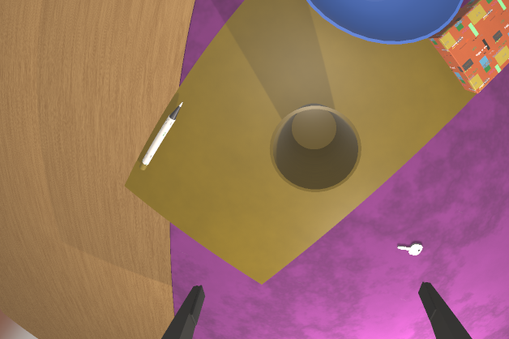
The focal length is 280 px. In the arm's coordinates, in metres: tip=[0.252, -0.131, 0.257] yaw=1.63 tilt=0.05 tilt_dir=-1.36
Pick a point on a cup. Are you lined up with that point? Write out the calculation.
Cup: at (315, 148)
Spot straight below the gripper: (311, 135)
Error right in the image: about 0.006 m
Error up in the image: about -0.016 m
Image right, in the arm's axes = (cos(yaw), sin(yaw)) = (cos(1.63), sin(1.63)) = (-0.059, 0.998)
Image up, in the arm's axes = (-sin(yaw), cos(yaw)) = (-0.998, -0.059)
Move = error right * image right + error up * image up = 0.006 * (-0.059, 0.998) + (-0.016) * (-0.998, -0.059) = (0.016, 0.007) m
Target = tip + move = (0.252, -0.131) + (0.016, 0.007) = (0.268, -0.124) m
Length of the move = sqrt(0.016^2 + 0.007^2) = 0.017 m
Lined up (within 0.02 m)? 0.017 < 0.02, so yes
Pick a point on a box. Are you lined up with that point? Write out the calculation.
Box: at (491, 34)
Spot straight below the gripper: (311, 135)
Error right in the image: about 0.207 m
Error up in the image: about 0.149 m
Image right, in the arm's axes = (cos(yaw), sin(yaw)) = (cos(1.63), sin(1.63)) = (-0.059, 0.998)
Image up, in the arm's axes = (-sin(yaw), cos(yaw)) = (-0.998, -0.059)
Move = error right * image right + error up * image up = 0.207 * (-0.059, 0.998) + 0.149 * (-0.998, -0.059) = (-0.161, 0.198) m
Target = tip + move = (0.252, -0.131) + (-0.161, 0.198) = (0.091, 0.067) m
Length of the move = sqrt((-0.161)^2 + 0.198^2) = 0.255 m
Lined up (within 0.02 m)? 0.255 >= 0.02, so no
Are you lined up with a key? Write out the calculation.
Key: at (412, 248)
Spot straight below the gripper: (311, 135)
Error right in the image: about 0.168 m
Error up in the image: about -0.173 m
Image right, in the arm's axes = (cos(yaw), sin(yaw)) = (cos(1.63), sin(1.63)) = (-0.059, 0.998)
Image up, in the arm's axes = (-sin(yaw), cos(yaw)) = (-0.998, -0.059)
Move = error right * image right + error up * image up = 0.168 * (-0.059, 0.998) + (-0.173) * (-0.998, -0.059) = (0.163, 0.178) m
Target = tip + move = (0.252, -0.131) + (0.163, 0.178) = (0.415, 0.047) m
Length of the move = sqrt(0.163^2 + 0.178^2) = 0.241 m
Lined up (within 0.02 m)? 0.241 >= 0.02, so no
